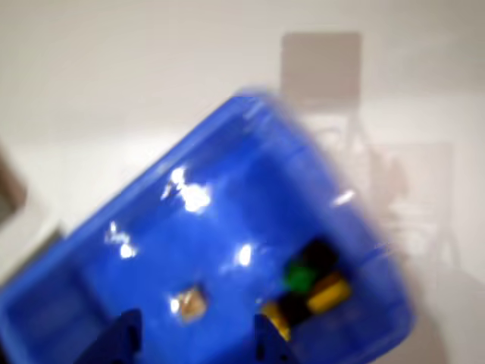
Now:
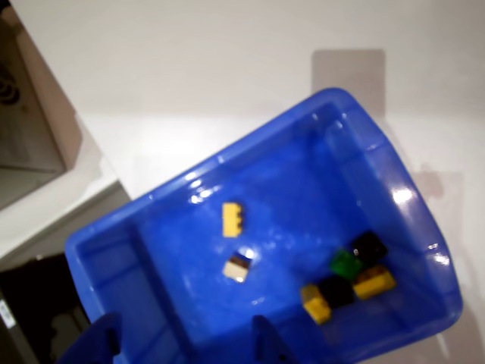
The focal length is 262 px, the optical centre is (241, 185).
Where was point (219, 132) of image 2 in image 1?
[158, 155]
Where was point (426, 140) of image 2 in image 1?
[371, 133]
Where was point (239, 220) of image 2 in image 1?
moved
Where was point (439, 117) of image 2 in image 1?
[381, 108]
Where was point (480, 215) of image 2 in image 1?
[441, 203]
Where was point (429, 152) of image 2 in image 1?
[376, 145]
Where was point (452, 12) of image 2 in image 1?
out of view
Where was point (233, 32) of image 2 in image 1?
[155, 49]
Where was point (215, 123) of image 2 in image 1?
[153, 147]
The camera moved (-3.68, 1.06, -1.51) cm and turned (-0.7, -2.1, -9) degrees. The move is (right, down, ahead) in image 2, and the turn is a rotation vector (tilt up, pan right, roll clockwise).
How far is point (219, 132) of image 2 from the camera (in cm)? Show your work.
In image 1: (158, 155)
Lens distortion: small
Corrected for the turn = (158, 155) rotated by (0.7, 2.1, 9) degrees = (174, 140)
Parallax in x = 174 - 219 = -45 px
Pixels from centre = 174 - 241 = -67 px
Depth = (focal length * move right - pixels from centre * move ahead) / parallax = (262 * (-3.68) - (-67) * (-1.51)) / (-45) = (-964.16 - 101.17) / (-45) = -1065.33 / (-45) = 23.7 cm
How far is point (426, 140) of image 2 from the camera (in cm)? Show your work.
In image 1: (371, 133)
Lens distortion: small
Corrected for the turn = (371, 133) rotated by (0.7, 2.1, 9) degrees = (390, 151)
Parallax in x = 390 - 426 = -36 px
Pixels from centre = 390 - 241 = 149 px
Depth = (focal length * move right - pixels from centre * move ahead) / parallax = (262 * (-3.68) - 149 * (-1.51)) / (-36) = (-964.16 - (-224.99)) / (-36) = -739.17 / (-36) = 20.5 cm
